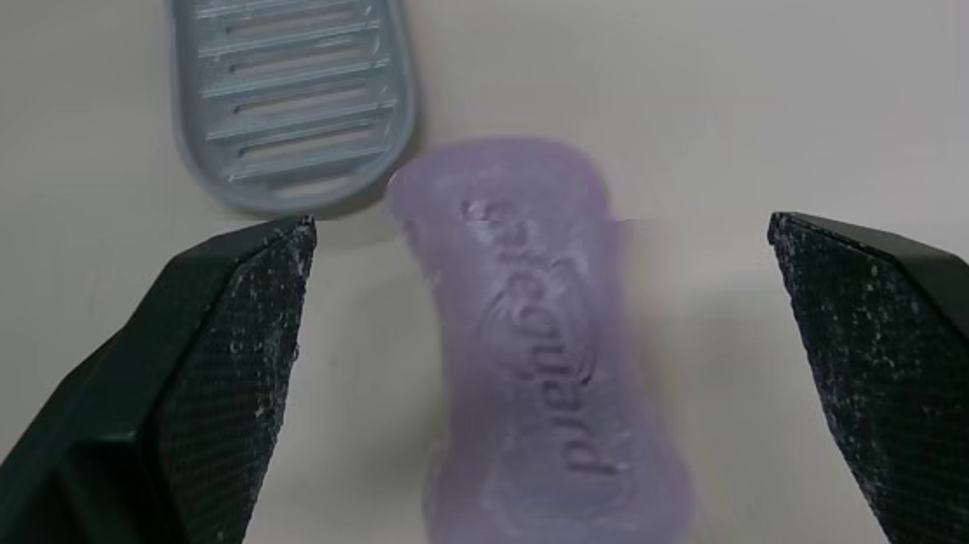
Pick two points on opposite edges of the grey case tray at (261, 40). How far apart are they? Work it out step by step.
Actual size ≈ 5.4 cm
Opposite edges: (173, 46), (404, 31)
Size in the image = sqrt((404 - 173)^2 + (46 - 31)^2) = 231 px
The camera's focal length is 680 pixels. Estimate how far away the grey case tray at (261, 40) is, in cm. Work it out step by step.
Depth = focal length * actual size / size in the image = 680 * 5.4 / 231 = 15.9 cm
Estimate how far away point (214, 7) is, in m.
0.17
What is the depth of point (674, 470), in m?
0.11
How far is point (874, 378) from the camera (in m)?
0.08
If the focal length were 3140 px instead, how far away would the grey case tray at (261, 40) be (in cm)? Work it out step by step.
Depth = focal length * actual size / size in the image = 3140 * 5.4 / 231 = 73.4 cm
